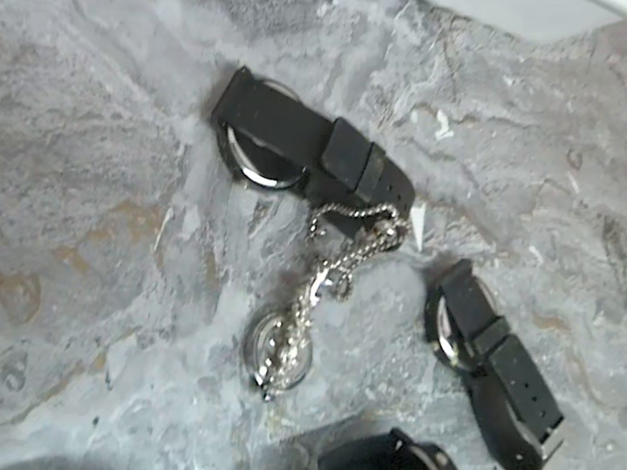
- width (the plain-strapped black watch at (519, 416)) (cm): 3
